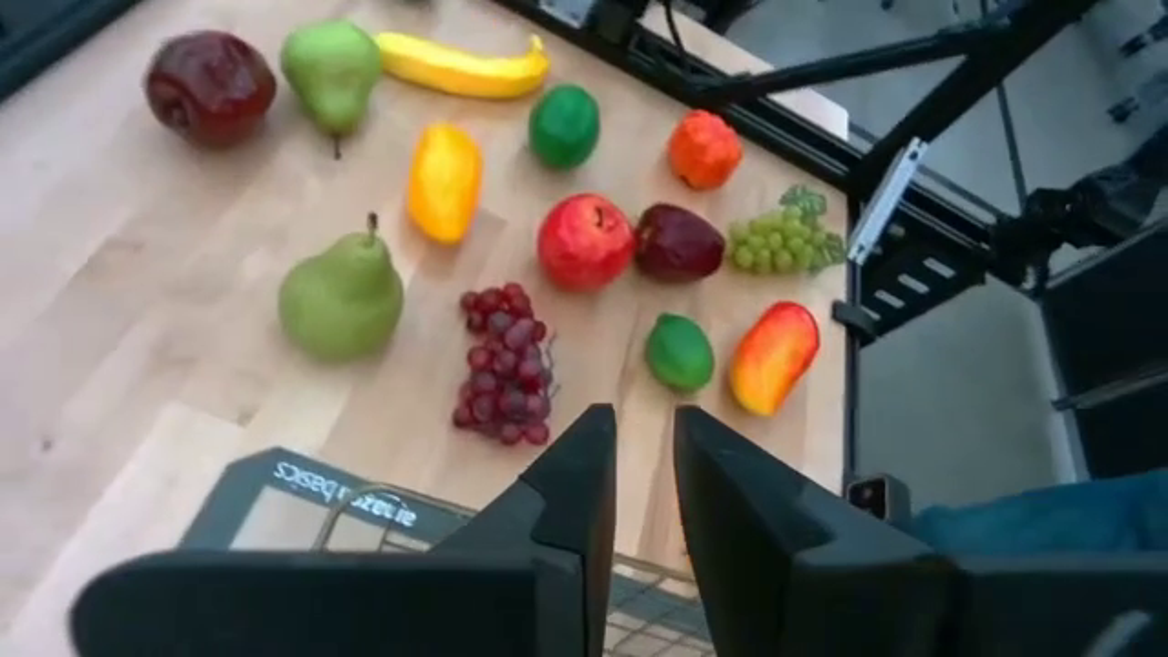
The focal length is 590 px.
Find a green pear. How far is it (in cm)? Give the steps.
Location: (342, 285)
Opposite edges: (291, 338), (392, 269)
Size in the image = √((392 − 291)² + (338 − 269)²) = 122 px
Actual size ≈ 7.9 cm
Depth = focal length × actual size / size in the image = 590 × 7.9 / 122 = 38.2 cm
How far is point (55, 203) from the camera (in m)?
0.39
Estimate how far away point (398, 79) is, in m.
0.55
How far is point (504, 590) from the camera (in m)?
0.04
